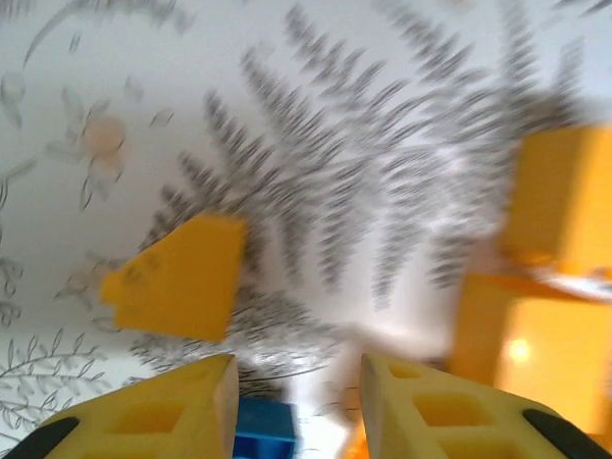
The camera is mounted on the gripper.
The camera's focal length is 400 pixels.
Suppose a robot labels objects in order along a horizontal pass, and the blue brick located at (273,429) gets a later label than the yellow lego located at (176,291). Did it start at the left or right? left
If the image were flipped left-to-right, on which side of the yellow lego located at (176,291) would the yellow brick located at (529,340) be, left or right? left
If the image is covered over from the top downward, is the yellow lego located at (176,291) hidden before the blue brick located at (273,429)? yes
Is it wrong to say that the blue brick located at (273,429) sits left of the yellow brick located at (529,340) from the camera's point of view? no
